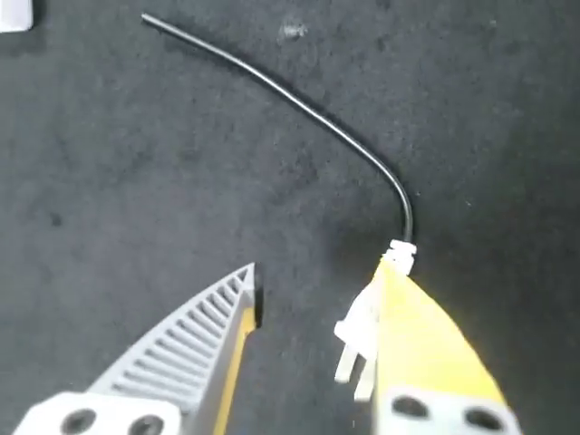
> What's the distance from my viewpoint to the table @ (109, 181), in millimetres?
170 millimetres.
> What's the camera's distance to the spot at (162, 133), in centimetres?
16.4 centimetres.
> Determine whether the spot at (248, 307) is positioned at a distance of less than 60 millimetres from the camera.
No.
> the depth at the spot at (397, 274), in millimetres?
127 millimetres.
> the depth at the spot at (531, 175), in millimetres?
139 millimetres.
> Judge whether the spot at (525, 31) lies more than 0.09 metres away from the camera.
Yes.
